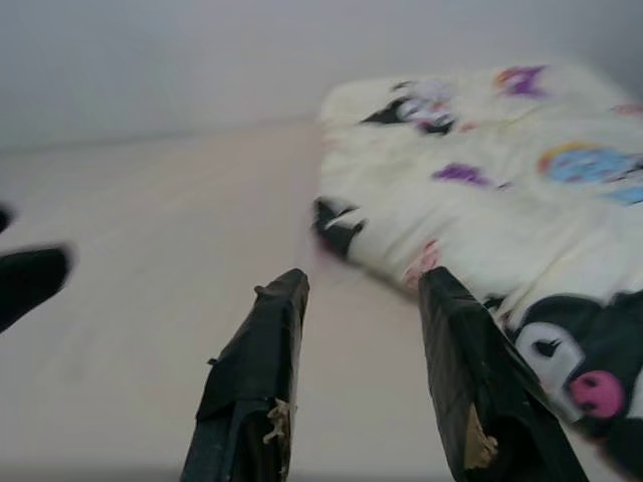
Q1. Judging by depth only, is the spot at pixel (167, 16) nearer to the viewer than the spot at pixel (483, 331)? True or false?
A1. false

Q2. I'm checking: the spot at pixel (263, 356) further than 3 cm from the camera? True or false?
A2. true

Q3. So how far away from us is the spot at pixel (623, 371) in this picture? Roughly is fine.
A3. around 33 cm

Q4. Give an estimate of the distance between the spot at pixel (167, 16) and the spot at pixel (623, 371). Roughly is fine.
A4. around 105 cm

